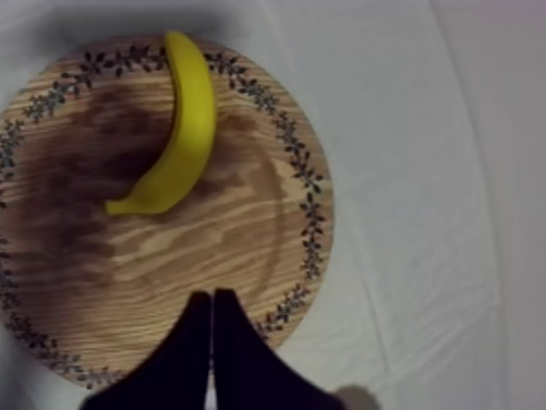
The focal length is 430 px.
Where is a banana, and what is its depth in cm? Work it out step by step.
Location: (167, 182)
Edge pixels: (145, 213), (202, 53)
Span in pixels = sqrt((202 - 145)**2 + (213 - 53)**2) = 170 px
Actual span ~ 12.8 cm
Depth = focal length * actual span / span in pixels = 430 * 12.8 / 170 = 32.4 cm
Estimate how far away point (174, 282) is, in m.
0.348
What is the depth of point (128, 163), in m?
0.329
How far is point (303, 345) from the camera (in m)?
0.395
